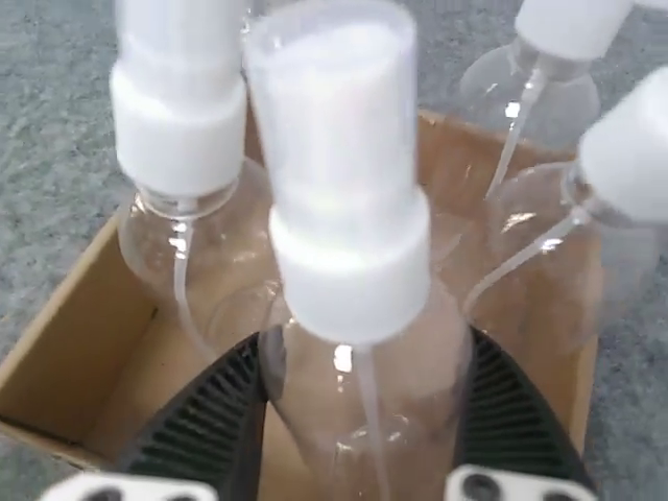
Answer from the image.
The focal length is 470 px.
point (75, 413) observed depth = 0.16 m
point (82, 425) observed depth = 0.17 m
point (61, 179) observed depth = 0.22 m
point (58, 163) observed depth = 0.22 m
point (46, 247) observed depth = 0.20 m
point (633, 453) observed depth = 0.17 m
